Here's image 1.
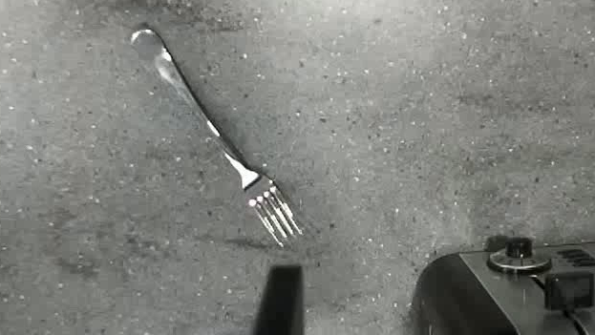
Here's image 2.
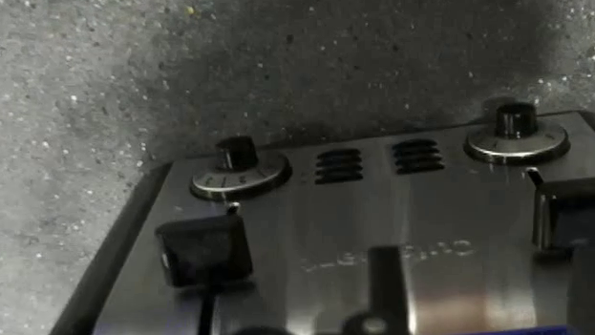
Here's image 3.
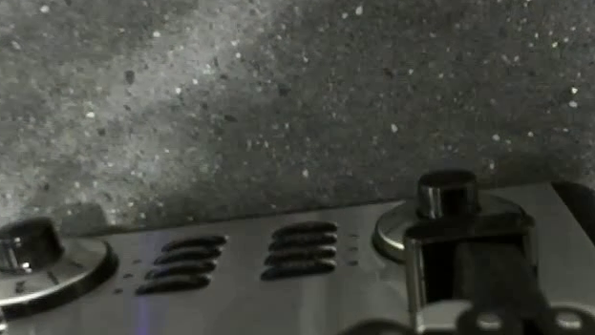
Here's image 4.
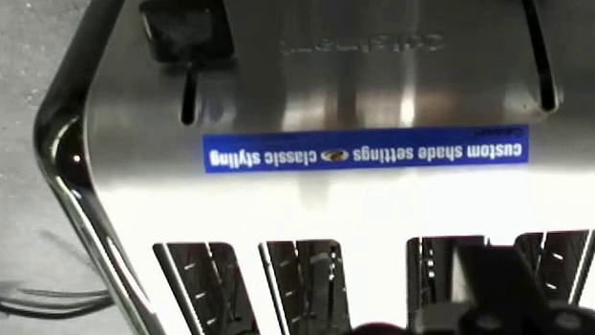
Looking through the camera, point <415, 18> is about thirty centimetres away.
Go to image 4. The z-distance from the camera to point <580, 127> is twenty-six centimetres.
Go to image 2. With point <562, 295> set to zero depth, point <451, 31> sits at thirteen centimetres.
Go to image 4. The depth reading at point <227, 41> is twenty-eight centimetres.
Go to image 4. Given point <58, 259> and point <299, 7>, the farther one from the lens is point <58, 259>.
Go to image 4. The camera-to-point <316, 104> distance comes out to twenty-seven centimetres.
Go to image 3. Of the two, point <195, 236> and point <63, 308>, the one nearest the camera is point <63, 308>.
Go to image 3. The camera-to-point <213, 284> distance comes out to twenty-one centimetres.
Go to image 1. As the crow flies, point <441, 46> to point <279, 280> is forty-four centimetres.
